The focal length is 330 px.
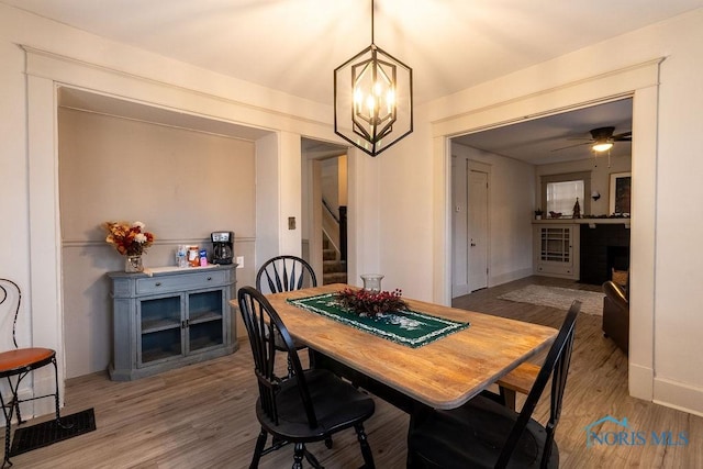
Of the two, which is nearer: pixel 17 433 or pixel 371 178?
pixel 17 433

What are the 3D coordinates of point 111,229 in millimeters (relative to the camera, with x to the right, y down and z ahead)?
(-1887, -43, 2623)

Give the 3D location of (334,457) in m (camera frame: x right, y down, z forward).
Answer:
(-0.09, 1.21, 1.81)

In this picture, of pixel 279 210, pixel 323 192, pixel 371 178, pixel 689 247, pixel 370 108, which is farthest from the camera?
pixel 323 192

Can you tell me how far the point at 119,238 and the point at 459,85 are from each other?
327 centimetres

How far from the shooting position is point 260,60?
2.72 metres

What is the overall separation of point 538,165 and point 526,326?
23.3 feet

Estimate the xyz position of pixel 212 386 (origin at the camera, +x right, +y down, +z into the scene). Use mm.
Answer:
(-1080, 1178, 2592)

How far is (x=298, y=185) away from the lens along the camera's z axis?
3.56 meters

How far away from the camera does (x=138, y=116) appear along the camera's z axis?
2.86 metres

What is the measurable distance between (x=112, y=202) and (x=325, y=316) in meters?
2.29

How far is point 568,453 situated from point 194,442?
6.83 feet

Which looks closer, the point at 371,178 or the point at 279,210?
the point at 279,210

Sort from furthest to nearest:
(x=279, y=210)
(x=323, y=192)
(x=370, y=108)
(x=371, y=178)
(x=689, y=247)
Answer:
1. (x=323, y=192)
2. (x=371, y=178)
3. (x=279, y=210)
4. (x=689, y=247)
5. (x=370, y=108)

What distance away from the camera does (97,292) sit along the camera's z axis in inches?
110

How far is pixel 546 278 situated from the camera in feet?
23.4

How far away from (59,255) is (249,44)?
198 cm

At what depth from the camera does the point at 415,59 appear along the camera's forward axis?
9.00ft

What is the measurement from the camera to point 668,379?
2.24 metres

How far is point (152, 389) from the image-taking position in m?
2.53

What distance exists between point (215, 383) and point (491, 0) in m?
3.26

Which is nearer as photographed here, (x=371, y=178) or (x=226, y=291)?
(x=226, y=291)

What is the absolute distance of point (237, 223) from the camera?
11.8 ft
